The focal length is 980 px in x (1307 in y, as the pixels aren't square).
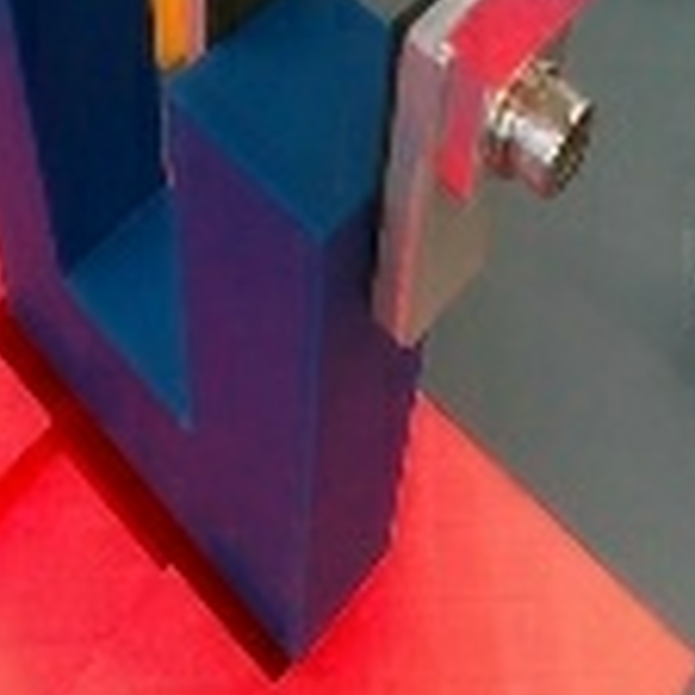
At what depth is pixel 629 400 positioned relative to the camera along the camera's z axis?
0.302 m

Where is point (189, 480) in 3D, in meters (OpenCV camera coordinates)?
(-0.033, 0.021, 0.199)

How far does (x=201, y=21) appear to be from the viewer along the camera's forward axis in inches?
5.46

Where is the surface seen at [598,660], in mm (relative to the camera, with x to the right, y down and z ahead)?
(52, 49, 207)

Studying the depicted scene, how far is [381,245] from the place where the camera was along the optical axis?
134 mm

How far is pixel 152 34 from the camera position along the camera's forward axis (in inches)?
7.58

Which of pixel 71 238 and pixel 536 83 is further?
pixel 71 238

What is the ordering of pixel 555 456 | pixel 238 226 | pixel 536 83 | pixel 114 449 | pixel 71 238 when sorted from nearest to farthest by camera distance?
1. pixel 536 83
2. pixel 238 226
3. pixel 71 238
4. pixel 114 449
5. pixel 555 456

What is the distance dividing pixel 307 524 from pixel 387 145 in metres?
0.060

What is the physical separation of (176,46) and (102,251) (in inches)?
6.35

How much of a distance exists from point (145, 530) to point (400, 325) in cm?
11.6

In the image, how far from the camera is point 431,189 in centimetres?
12.4

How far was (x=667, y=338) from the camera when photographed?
0.313m

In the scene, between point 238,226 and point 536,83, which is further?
point 238,226

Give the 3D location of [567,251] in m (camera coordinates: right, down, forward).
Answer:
(0.072, -0.024, 0.327)

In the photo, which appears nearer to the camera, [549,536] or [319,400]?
[319,400]

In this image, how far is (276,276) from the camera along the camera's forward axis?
0.137m

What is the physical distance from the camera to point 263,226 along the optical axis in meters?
0.134

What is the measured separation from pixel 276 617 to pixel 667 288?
0.180m

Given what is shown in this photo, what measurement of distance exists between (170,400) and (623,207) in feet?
0.648

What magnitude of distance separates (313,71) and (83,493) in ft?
0.391

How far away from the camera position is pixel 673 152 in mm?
350

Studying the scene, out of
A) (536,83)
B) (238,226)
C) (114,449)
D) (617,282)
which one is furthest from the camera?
(617,282)
